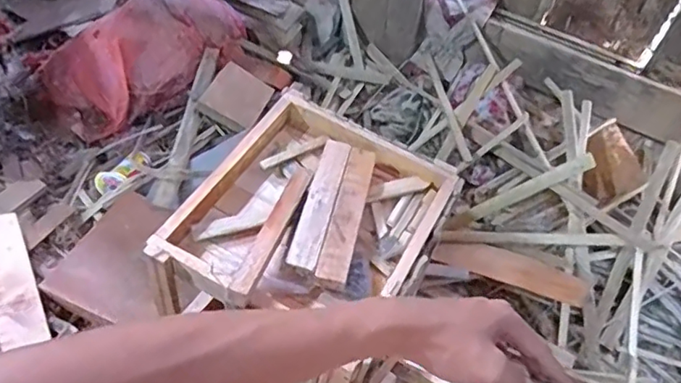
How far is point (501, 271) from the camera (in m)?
0.85
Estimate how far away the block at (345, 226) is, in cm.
59.5
